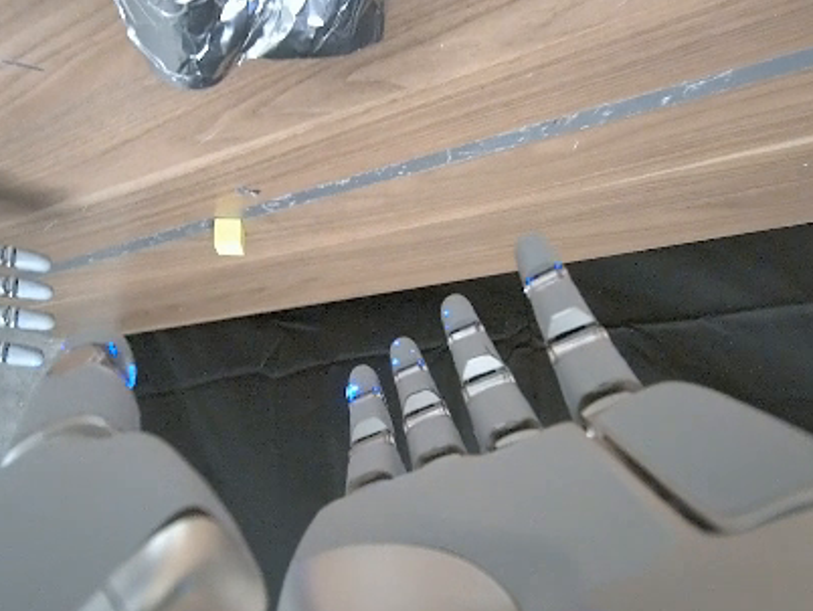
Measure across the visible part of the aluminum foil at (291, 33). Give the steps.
True size ≈ 12.4 cm
Edges: (128, 33), (381, 33)
Size in the image = 381 - 128 = 253 px
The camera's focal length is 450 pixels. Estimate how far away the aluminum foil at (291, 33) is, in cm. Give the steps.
Distance = focal length × true size / size in the image = 450 × 12.4 / 253 = 22.1 cm
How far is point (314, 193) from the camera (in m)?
0.41
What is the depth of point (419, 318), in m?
0.65
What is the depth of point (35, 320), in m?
0.36
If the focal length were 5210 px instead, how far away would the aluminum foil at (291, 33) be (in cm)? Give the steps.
Distance = focal length × true size / size in the image = 5210 × 12.4 / 253 = 255.4 cm
